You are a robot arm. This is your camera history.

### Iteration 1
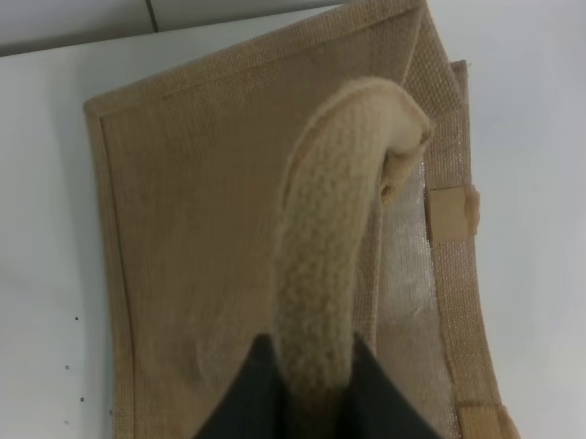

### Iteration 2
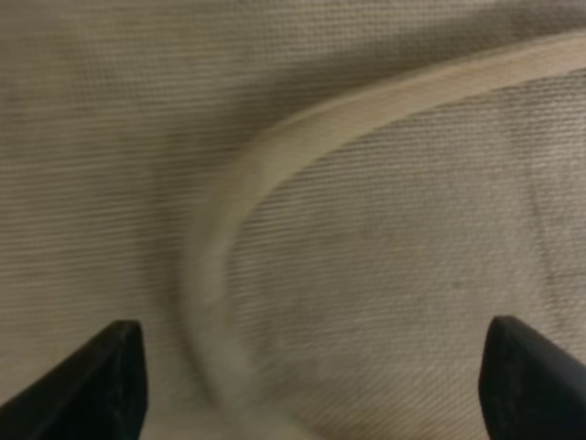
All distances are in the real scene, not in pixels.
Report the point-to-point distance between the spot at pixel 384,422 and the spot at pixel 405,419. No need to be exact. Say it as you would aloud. Eight millimetres.
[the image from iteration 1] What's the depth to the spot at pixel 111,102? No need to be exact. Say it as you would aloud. Four hundred eighty-five millimetres.
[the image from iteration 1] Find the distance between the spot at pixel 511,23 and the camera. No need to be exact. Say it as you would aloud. Five hundred thirty millimetres.
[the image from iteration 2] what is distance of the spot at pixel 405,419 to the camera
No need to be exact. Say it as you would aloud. Two hundred twenty-one millimetres.
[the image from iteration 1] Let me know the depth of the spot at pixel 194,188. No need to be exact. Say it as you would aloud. Four hundred fifty-three millimetres.
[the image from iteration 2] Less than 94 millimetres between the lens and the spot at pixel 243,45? No.
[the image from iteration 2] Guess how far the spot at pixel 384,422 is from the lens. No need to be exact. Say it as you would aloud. Two hundred twenty-one millimetres.
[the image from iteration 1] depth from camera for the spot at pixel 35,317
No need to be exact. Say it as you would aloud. Four hundred eighty-seven millimetres.
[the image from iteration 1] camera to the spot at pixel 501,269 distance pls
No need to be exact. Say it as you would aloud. Four hundred eighty-five millimetres.
